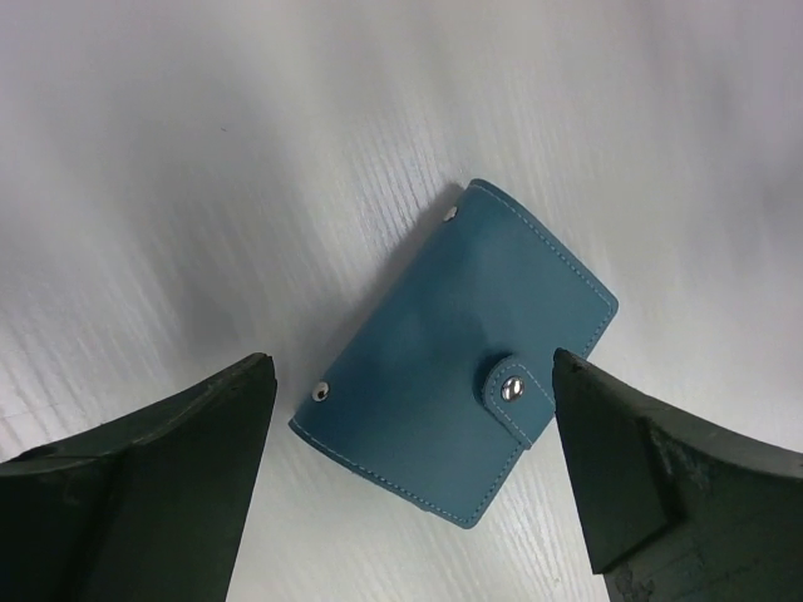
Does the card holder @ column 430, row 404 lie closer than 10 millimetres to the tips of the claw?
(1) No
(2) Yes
1
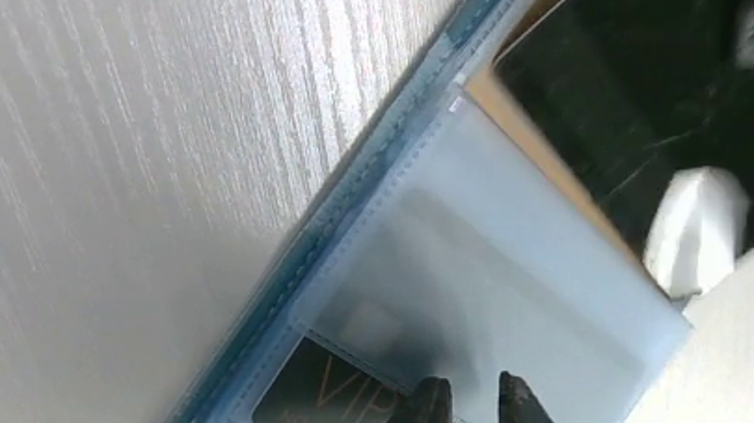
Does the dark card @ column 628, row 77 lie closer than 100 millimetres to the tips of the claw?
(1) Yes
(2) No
1
